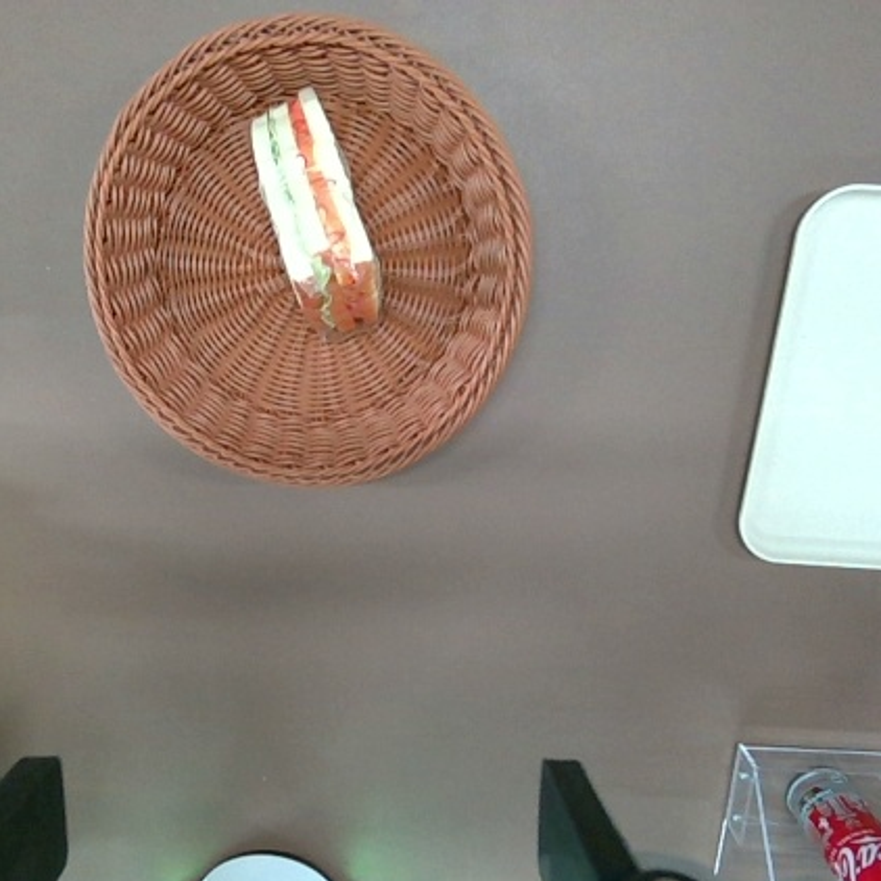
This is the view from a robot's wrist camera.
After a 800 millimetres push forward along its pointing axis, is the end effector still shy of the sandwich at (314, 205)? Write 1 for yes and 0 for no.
0
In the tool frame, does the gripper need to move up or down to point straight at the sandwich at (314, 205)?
up
